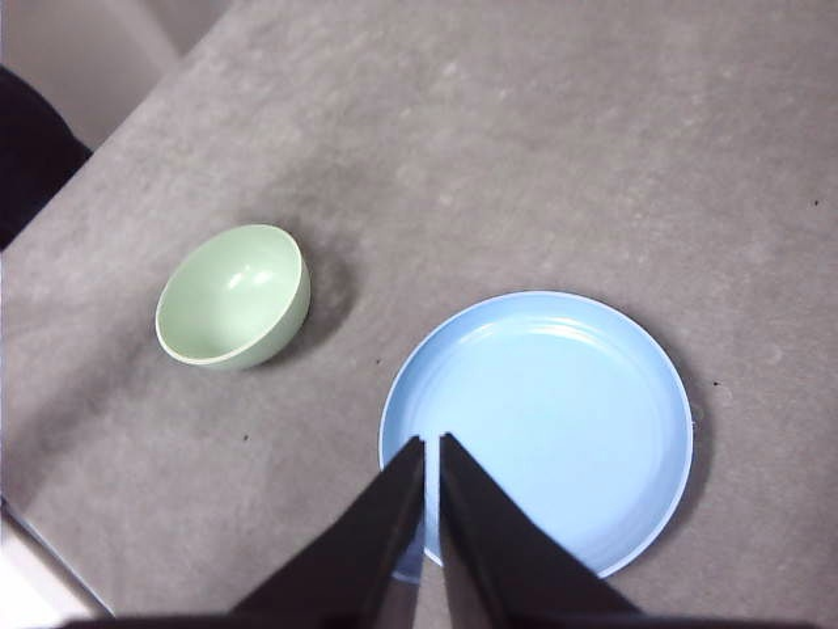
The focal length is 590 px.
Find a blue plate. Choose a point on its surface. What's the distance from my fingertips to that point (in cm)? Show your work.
Where the fingertips would meet: pixel (434, 454), depth ≈ 12.3 cm
Blue plate: pixel (538, 427), depth ≈ 40.2 cm
Ahead = object depth - fingertip depth = 40.2 - 12.3 = 27.9 cm
Right of the fingertips ≈ 7.3 cm
Down from the fingertips ≈ 4.9 cm
Total distance = √(ahead² + right² + down²) = √(27.9² + 7.3² + 4.9²) = 29.3 cm
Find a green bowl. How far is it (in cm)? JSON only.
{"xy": [235, 296], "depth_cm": 55.9}
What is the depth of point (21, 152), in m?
0.76
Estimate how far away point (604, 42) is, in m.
0.58
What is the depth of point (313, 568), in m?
0.07
